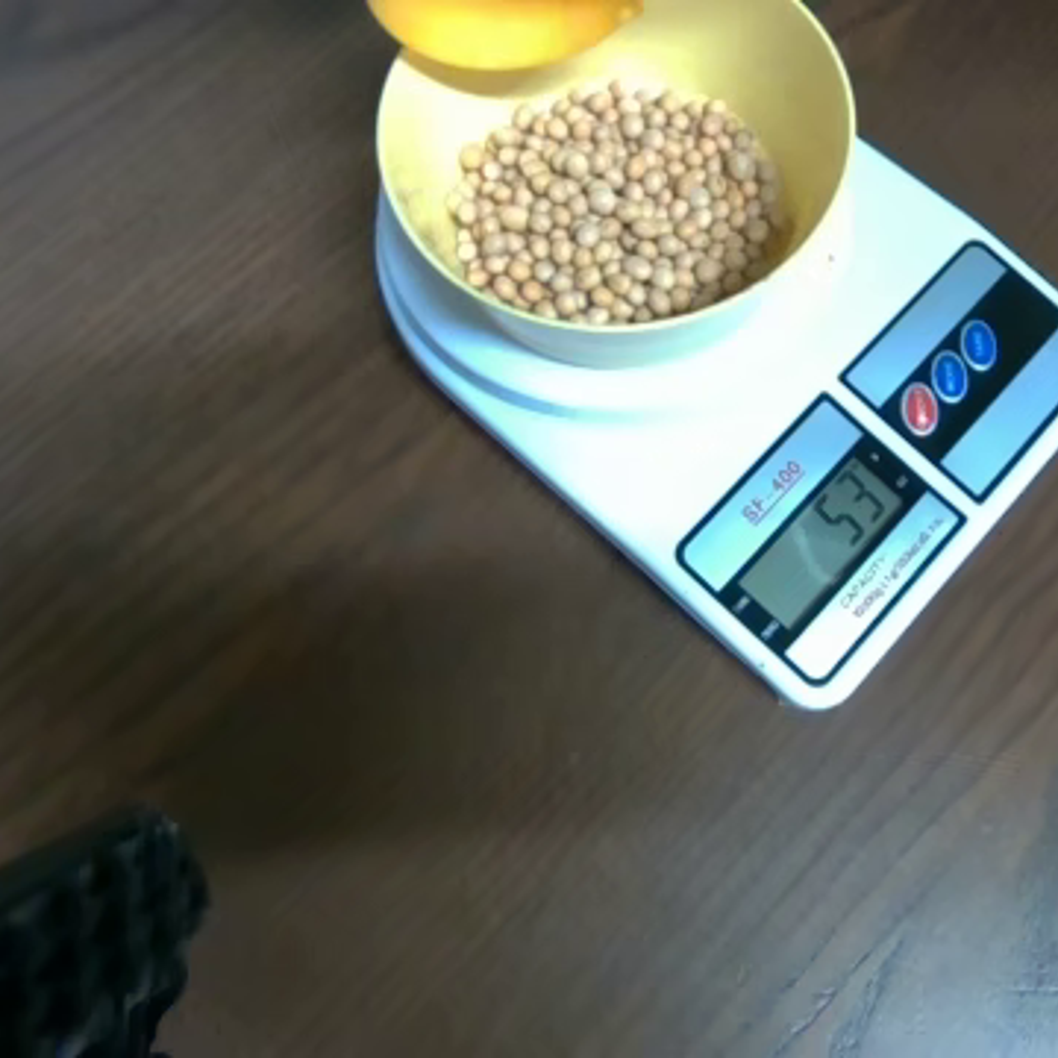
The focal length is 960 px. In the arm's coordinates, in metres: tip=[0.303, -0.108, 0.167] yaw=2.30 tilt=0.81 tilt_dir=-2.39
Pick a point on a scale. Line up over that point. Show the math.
Scale: at (797, 465)
Going straight down, the gripper lands at: (657, 879)
Error right in the picture ≈ 0.039 m
Error up in the picture ≈ 0.110 m
Picture right, in the arm's axes = (cos(yaw), sin(yaw)) = (cos(2.30), sin(2.30)) = (-0.666, 0.746)
Picture up, in the arm's axes = (-sin(yaw), cos(yaw)) = (-0.746, -0.666)
Move = error right × picture right + error up × picture up = 0.039 × (-0.666, 0.746) + 0.110 × (-0.746, -0.666) = (-0.108, -0.044) m
New position = tip + move = (0.303, -0.108) + (-0.108, -0.044) = (0.195, -0.152) m
Length of the move = √((-0.108)² + (-0.044)²) = 0.117 m
Lined up to begin with (within 0.02 m)? 0.117 ≥ 0.02, so no
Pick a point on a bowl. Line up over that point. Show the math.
Bowl: at (745, 54)
Going straight down, the gripper lands at: (657, 879)
Error right in the picture ≈ 0.024 m
Error up in the picture ≈ 0.216 m
Picture right, in the arm's axes = (cos(yaw), sin(yaw)) = (cos(2.30), sin(2.30)) = (-0.666, 0.746)
Picture up, in the arm's axes = (-sin(yaw), cos(yaw)) = (-0.746, -0.666)
Move = error right × picture right + error up × picture up = 0.024 × (-0.666, 0.746) + 0.216 × (-0.746, -0.666) = (-0.177, -0.126) m
New position = tip + move = (0.303, -0.108) + (-0.177, -0.126) = (0.126, -0.234) m
Length of the move = √((-0.177)² + (-0.126)²) = 0.217 m
Lined up to begin with (within 0.02 m)? 0.217 ≥ 0.02, so no
